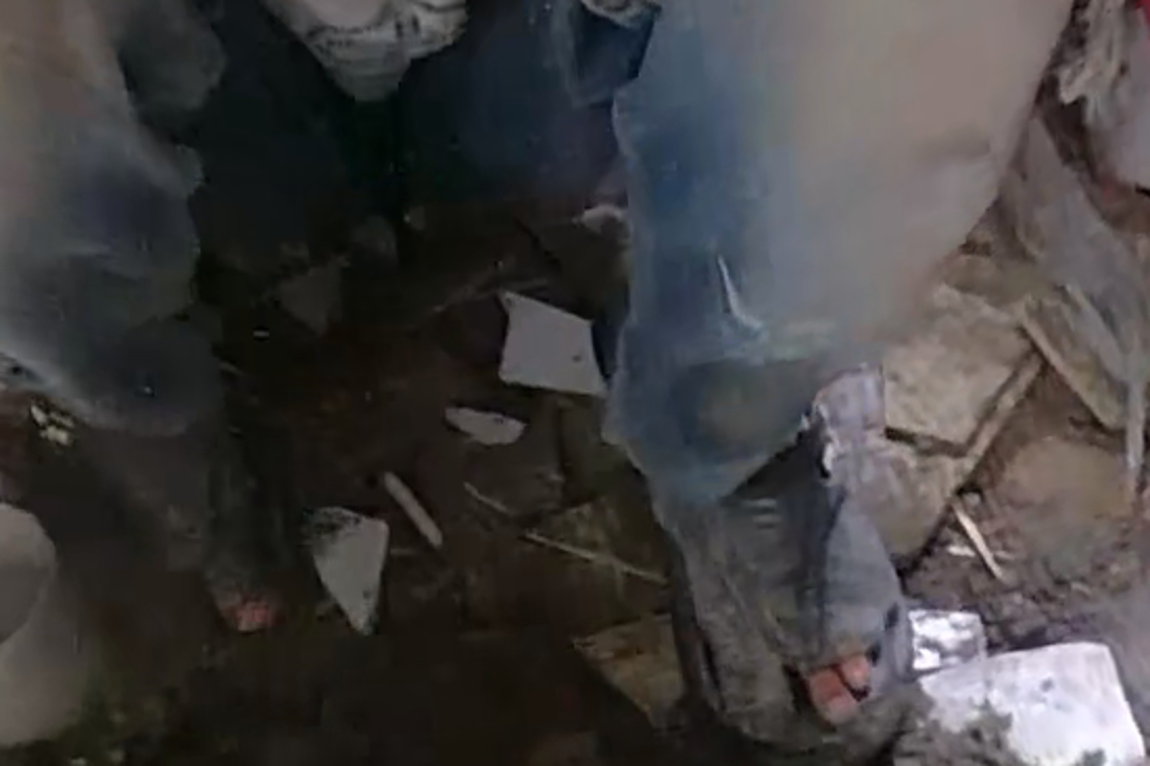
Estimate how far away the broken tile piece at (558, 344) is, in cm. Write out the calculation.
Edges: (498, 373), (601, 373)
True size ≈ 5.8 cm
Size in the image = 601 - 498 = 103 px
Focal length ≈ 1210 px
Depth = focal length · true size / size in the image = 1210 · 5.8 / 103 = 68.1 cm
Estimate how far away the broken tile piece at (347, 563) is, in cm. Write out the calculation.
Edges: (355, 511), (355, 630)
True size ≈ 6.0 cm
Size in the image = 630 - 511 = 119 px
Depth = focal length · true size / size in the image = 1210 · 6.0 / 119 = 61.0 cm
